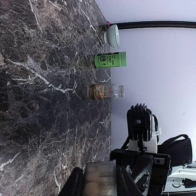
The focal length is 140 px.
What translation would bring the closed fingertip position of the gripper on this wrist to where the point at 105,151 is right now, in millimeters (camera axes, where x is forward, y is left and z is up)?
(500, -34, -186)

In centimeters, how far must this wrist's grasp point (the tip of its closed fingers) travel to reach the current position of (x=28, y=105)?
14.0

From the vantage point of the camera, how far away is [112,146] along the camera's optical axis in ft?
2.51

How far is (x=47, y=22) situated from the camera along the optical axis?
8.42 inches

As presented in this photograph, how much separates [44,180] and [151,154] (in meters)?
0.18

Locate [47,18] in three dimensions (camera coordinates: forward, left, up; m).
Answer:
(0.214, 0.090, 0.143)

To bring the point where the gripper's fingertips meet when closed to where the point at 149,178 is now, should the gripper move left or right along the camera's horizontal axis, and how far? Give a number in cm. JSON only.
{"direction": "right", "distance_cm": 7.4}

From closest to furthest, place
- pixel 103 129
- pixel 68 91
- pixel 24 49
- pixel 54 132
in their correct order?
pixel 24 49 → pixel 54 132 → pixel 68 91 → pixel 103 129

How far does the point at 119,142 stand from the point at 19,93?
68.3cm

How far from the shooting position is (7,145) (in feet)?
0.46

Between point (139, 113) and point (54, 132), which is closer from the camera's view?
point (139, 113)

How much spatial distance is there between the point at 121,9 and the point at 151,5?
5.94 inches

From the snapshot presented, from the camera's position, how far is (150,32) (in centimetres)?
70.8

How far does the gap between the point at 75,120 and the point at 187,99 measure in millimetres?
622

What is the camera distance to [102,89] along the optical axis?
0.43 meters

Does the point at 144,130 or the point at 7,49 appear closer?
the point at 7,49

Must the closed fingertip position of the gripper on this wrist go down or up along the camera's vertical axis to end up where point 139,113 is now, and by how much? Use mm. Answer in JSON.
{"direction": "up", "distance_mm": 33}

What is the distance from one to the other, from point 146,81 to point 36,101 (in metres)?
0.63

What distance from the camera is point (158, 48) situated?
696mm

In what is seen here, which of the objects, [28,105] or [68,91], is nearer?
[28,105]

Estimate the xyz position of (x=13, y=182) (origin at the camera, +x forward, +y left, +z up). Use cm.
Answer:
(13.8, 11.1, -11.2)

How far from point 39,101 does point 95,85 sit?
10.31 inches

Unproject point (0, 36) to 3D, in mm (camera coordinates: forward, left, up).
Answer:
(127, 116, 74)

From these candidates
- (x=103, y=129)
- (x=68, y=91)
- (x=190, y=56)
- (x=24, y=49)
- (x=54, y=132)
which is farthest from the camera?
(x=190, y=56)

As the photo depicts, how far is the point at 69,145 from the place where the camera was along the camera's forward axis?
11.48 inches

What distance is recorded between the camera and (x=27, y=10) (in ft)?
0.54

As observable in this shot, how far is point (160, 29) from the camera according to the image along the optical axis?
2.262ft
